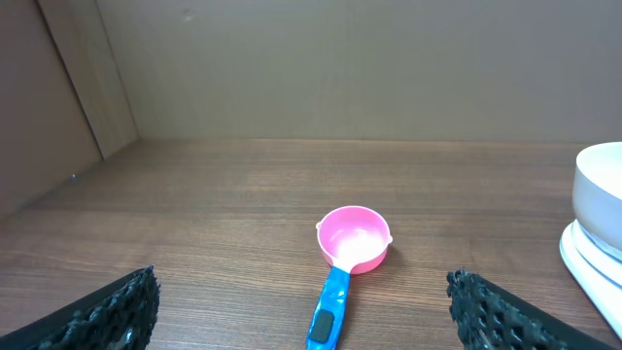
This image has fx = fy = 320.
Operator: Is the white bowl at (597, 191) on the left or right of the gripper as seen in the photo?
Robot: Right
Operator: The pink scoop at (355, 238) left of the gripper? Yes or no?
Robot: No
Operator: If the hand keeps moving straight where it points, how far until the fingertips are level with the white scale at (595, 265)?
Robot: ~0.142 meters
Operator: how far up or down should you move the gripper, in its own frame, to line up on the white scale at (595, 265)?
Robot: 0.120 meters down
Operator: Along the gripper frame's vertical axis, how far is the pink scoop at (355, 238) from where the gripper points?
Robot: 0.144 meters down
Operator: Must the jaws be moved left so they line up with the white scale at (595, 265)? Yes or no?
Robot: No
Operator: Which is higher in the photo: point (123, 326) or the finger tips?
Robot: The finger tips
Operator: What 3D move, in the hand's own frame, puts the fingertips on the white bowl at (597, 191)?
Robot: 0.236 meters right, 0.052 meters down, 0.155 meters forward
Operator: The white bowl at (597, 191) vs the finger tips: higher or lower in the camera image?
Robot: Higher
